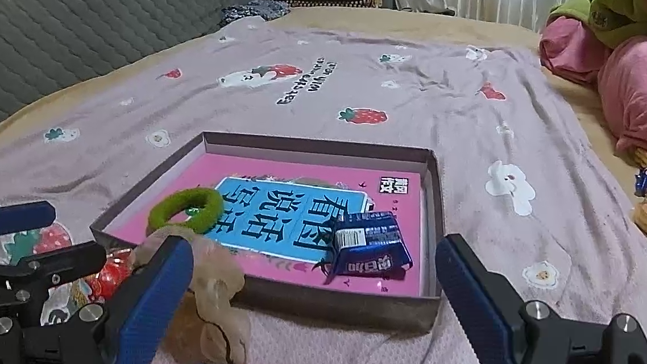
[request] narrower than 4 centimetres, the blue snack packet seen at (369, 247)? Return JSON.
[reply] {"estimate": false}
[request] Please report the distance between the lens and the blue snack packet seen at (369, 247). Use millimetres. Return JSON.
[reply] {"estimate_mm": 256}
